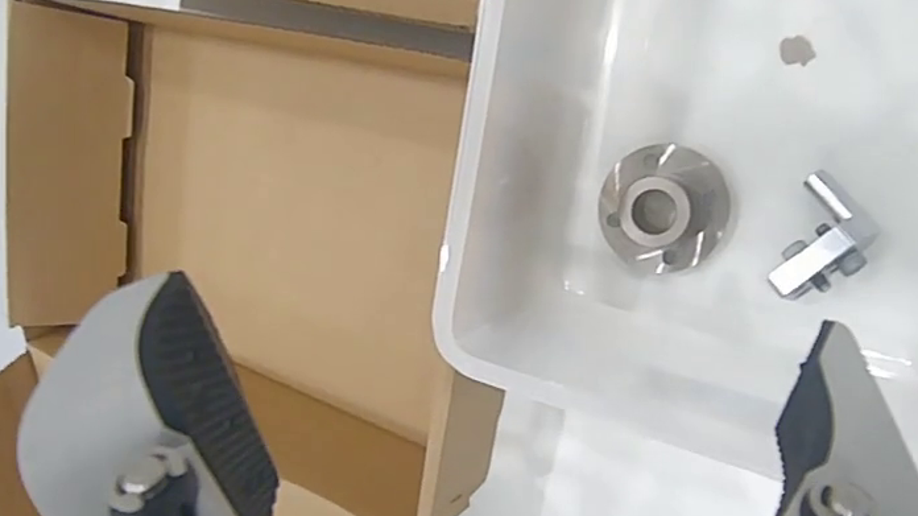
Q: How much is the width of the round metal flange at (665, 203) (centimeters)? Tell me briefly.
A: The round metal flange at (665, 203) is roughly 5.4 centimetres across.
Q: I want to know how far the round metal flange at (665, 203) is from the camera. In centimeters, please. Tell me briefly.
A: The round metal flange at (665, 203) lies at roughly 26.1 centimetres from the camera.
